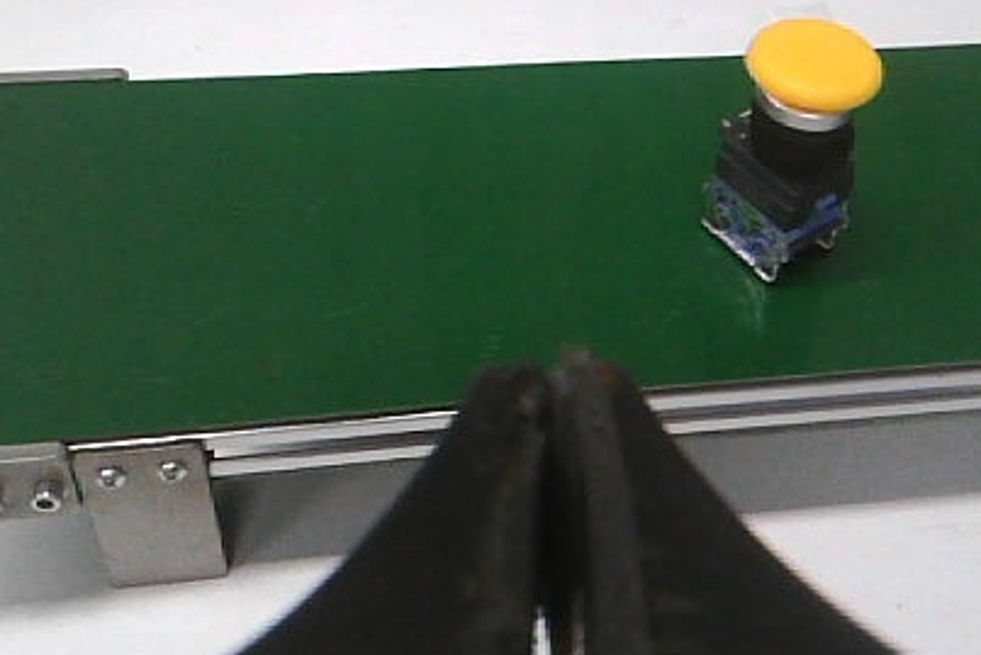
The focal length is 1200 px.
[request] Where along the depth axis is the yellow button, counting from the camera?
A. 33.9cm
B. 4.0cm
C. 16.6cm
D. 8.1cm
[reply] A
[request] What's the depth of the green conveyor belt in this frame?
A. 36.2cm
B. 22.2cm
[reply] A
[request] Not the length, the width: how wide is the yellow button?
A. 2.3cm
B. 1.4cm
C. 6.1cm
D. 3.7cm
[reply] D
